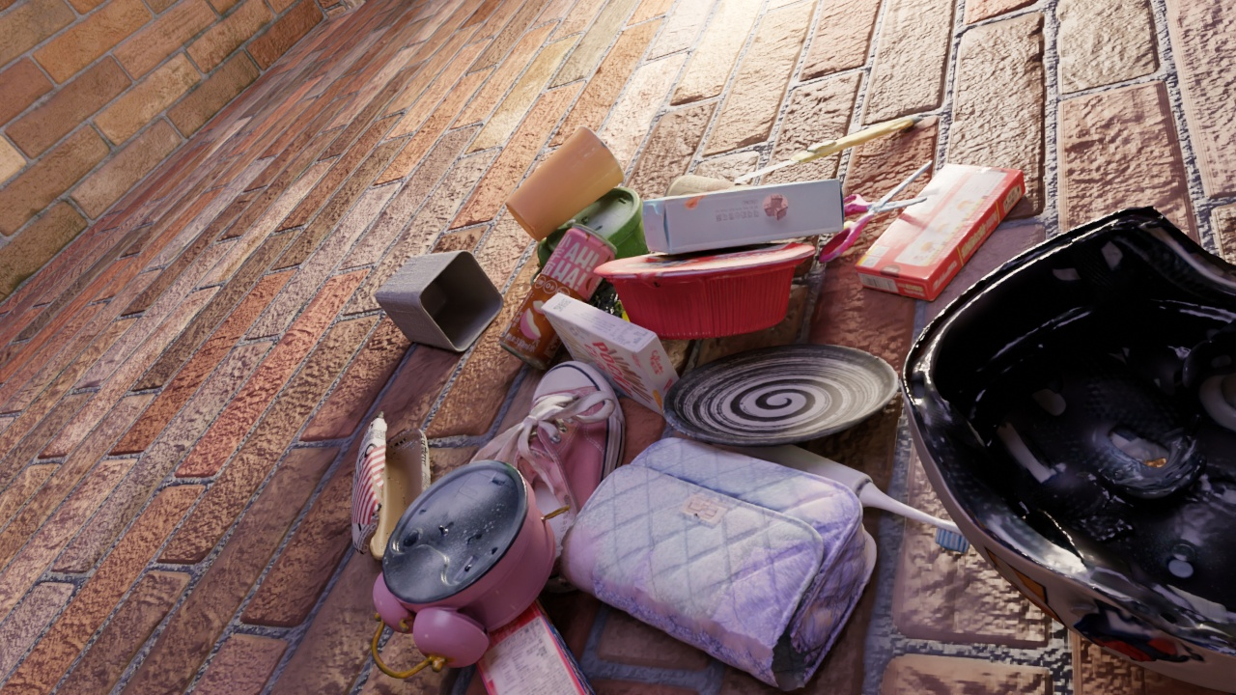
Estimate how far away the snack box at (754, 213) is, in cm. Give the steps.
Opposite edges: (644, 229), (842, 204)
Real size across the view ≈ 18.5 cm
Apparent size = √((842 − 644)² + (229 − 204)²) = 200 px
Focal length ≈ 890 px
Distance = focal length × real size / apparent size = 890 × 18.5 / 200 = 82.3 cm
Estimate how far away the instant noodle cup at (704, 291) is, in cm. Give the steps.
Opposite edges: (595, 271), (813, 252)
Real size across the view ≈ 19.2 cm
Apparent size = √((813 − 595)² + (271 − 252)²) = 219 px
Distance = focal length × real size / apparent size = 890 × 19.2 / 219 = 78.0 cm
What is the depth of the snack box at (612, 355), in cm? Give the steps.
Opposite edges: (547, 300), (671, 386)
Real size across the view ≈ 13.7 cm
Apparent size = √((671 − 547)² + (386 − 300)²) = 151 px
Distance = focal length × real size / apparent size = 890 × 13.7 / 151 = 80.7 cm
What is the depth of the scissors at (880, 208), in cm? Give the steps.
Opposite edges: (818, 261), (925, 191)
Real size across the view ≈ 11.9 cm
Apparent size = √((925 − 818)² + (261 − 191)²) = 128 px
Distance = focal length × real size / apparent size = 890 × 11.9 / 128 = 82.7 cm
